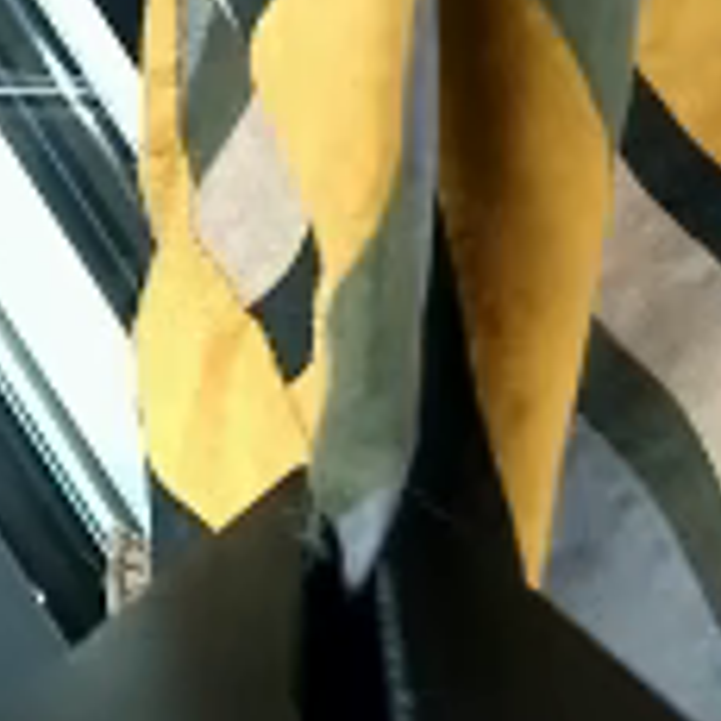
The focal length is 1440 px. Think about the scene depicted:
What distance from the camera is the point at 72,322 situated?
1.322ft

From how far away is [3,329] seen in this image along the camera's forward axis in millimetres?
408

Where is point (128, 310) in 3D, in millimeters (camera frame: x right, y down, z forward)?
(-65, -14, 398)

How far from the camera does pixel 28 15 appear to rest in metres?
0.386

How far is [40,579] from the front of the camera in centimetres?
39.8

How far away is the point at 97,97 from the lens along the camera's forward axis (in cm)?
38.6

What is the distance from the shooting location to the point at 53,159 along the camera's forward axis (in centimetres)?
39.4

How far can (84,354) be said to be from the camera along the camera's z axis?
0.404 m

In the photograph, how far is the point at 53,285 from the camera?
402 millimetres

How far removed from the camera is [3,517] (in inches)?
15.70
